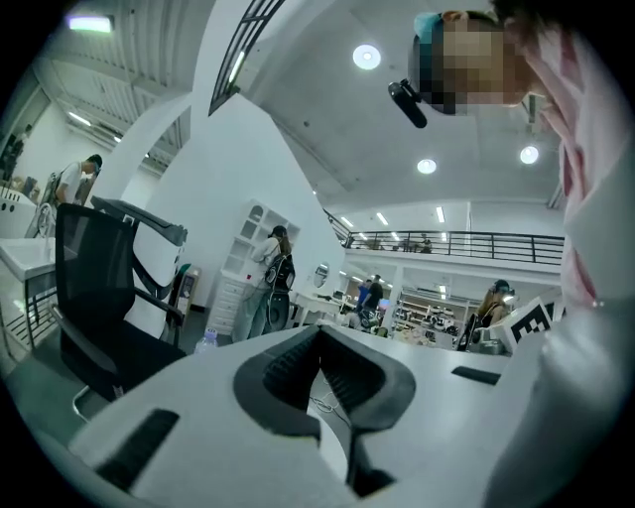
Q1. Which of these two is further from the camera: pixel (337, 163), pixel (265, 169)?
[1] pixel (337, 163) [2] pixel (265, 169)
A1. [1]

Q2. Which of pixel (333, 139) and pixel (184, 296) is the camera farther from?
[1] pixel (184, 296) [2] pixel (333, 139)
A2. [2]

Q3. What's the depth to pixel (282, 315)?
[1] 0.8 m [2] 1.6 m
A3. [2]

